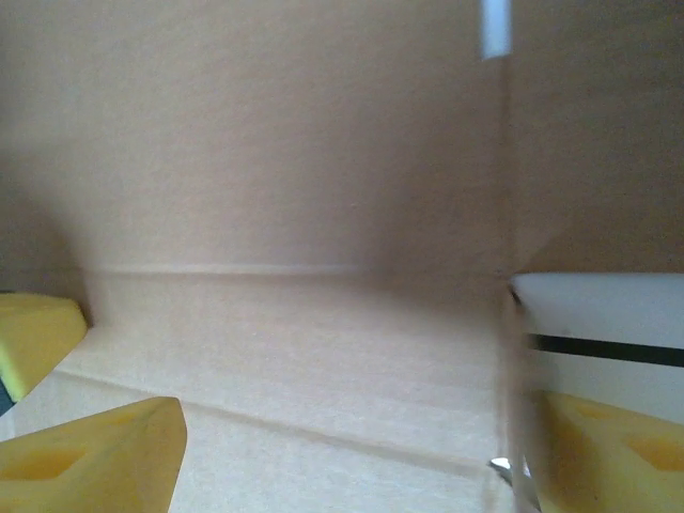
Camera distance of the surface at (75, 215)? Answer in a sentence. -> The surface at (75, 215) appears at a camera distance of 194 mm.
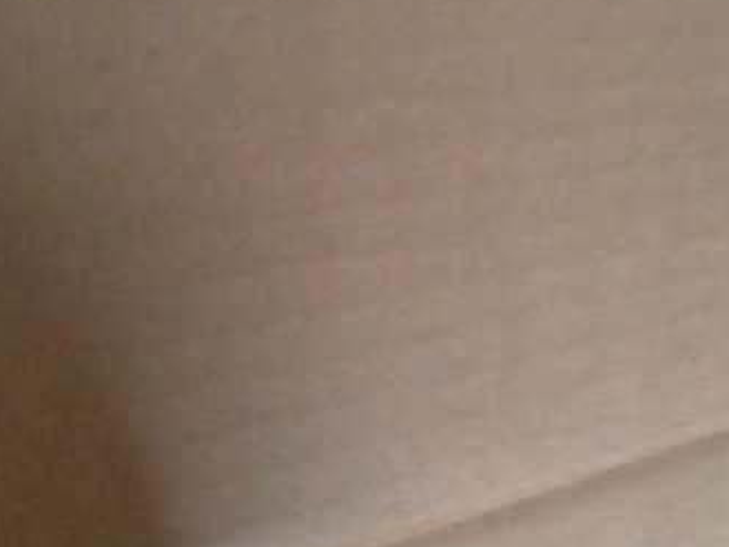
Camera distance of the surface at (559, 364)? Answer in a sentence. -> The surface at (559, 364) appears at a camera distance of 142 mm.
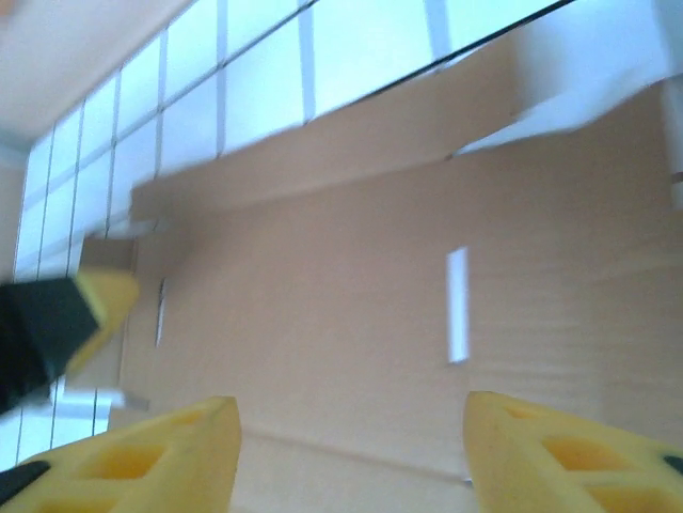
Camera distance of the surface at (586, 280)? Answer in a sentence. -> The surface at (586, 280) appears at a camera distance of 180 mm.
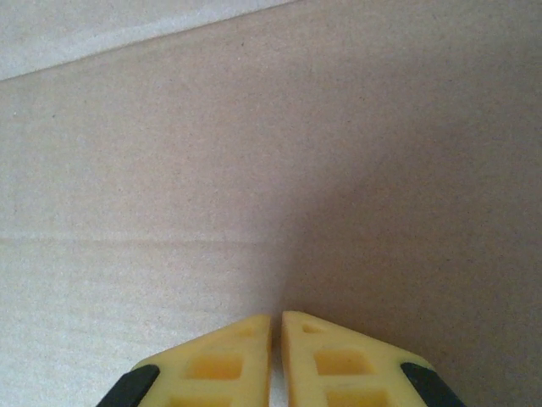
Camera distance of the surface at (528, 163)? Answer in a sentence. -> The surface at (528, 163) appears at a camera distance of 76 mm.
